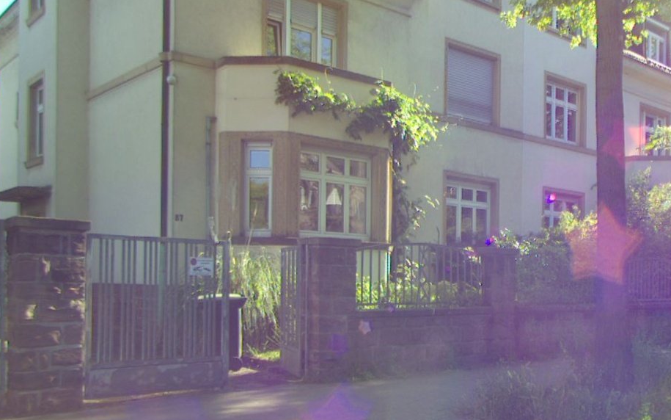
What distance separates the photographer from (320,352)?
9219mm

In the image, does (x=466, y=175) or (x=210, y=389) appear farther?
(x=466, y=175)

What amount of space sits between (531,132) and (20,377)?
1557cm

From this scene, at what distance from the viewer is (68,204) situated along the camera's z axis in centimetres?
1680

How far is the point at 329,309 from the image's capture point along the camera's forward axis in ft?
30.6

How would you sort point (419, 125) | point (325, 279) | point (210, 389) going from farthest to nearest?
point (419, 125) > point (325, 279) > point (210, 389)

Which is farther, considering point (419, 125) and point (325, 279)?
point (419, 125)

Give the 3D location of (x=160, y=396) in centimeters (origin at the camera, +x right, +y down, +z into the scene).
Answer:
(-186, 193, 796)

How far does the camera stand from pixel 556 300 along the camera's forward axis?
12399 millimetres

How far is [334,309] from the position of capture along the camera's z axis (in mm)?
9350

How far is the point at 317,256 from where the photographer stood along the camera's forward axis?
9330 mm

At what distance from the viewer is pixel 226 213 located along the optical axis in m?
13.6

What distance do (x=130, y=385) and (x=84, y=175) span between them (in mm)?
10055

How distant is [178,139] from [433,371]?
658cm

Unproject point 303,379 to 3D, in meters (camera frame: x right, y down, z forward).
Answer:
(-0.40, 2.05, 9.10)

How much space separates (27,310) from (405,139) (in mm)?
10383

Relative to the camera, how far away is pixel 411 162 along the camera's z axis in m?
17.2

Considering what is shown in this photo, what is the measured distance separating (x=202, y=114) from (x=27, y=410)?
782cm

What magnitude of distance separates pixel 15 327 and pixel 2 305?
0.25 meters

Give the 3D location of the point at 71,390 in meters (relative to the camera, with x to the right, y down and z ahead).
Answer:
(-2.58, 1.72, 7.37)

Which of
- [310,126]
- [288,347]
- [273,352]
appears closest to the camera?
[288,347]

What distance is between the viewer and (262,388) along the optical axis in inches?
335

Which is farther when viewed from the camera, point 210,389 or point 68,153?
point 68,153
